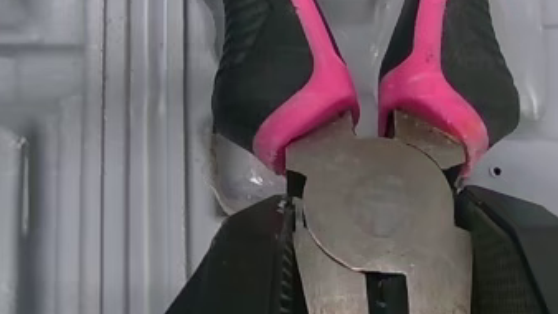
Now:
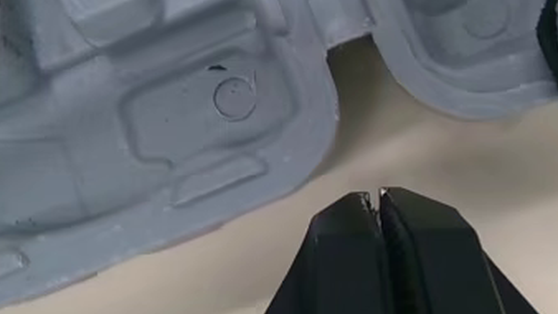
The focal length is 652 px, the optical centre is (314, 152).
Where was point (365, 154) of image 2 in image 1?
out of view
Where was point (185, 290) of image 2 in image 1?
out of view
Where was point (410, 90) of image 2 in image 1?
out of view
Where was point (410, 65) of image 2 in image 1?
out of view
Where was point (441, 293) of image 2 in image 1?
on the gripper
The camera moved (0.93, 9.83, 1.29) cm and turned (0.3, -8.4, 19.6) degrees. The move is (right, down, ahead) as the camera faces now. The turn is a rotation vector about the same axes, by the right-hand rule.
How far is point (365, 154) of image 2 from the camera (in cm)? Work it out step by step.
In image 1: out of view, so can't triangulate
Estimated depth ≈ 12.1 cm
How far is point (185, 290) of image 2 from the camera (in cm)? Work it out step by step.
In image 1: out of view, so can't triangulate
Estimated depth ≈ 12.2 cm
